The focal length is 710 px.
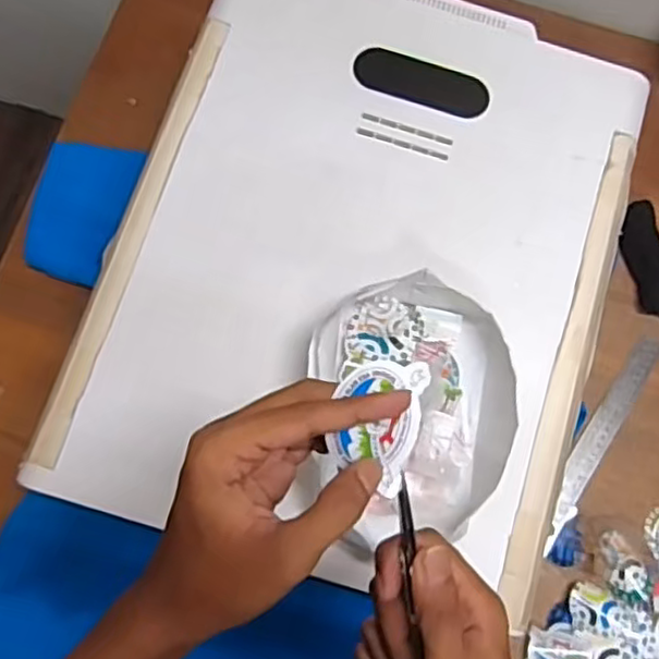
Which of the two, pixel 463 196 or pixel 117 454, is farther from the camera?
pixel 463 196

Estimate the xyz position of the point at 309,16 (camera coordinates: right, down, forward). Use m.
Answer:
(-0.017, -0.279, 0.638)

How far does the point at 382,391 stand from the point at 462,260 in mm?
284

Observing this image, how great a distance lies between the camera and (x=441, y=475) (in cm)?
54.3

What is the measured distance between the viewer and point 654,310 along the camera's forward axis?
2.468 feet

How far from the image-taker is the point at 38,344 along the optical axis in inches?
29.30

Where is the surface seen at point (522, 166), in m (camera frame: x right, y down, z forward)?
(0.167, -0.142, 0.609)

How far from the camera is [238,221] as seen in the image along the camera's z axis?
22.84 inches

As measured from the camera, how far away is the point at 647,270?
0.759 m

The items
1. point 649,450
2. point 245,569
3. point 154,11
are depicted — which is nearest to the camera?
point 245,569

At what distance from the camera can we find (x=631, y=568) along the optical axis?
0.682m

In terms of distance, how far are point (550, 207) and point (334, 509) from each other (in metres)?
0.386

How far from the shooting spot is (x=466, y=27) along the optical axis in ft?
2.115

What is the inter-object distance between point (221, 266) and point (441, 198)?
19.3 cm

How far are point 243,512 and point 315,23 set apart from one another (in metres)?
0.477

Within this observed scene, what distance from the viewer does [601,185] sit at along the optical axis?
0.607 metres

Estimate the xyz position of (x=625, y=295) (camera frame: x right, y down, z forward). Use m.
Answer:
(0.324, -0.037, 0.761)

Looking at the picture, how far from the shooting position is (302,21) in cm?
63.7

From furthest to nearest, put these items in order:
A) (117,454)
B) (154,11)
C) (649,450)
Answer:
(154,11), (649,450), (117,454)

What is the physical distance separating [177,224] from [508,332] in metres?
0.283

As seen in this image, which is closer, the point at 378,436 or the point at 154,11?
the point at 378,436

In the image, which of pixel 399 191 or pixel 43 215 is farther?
pixel 43 215

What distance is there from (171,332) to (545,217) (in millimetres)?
324
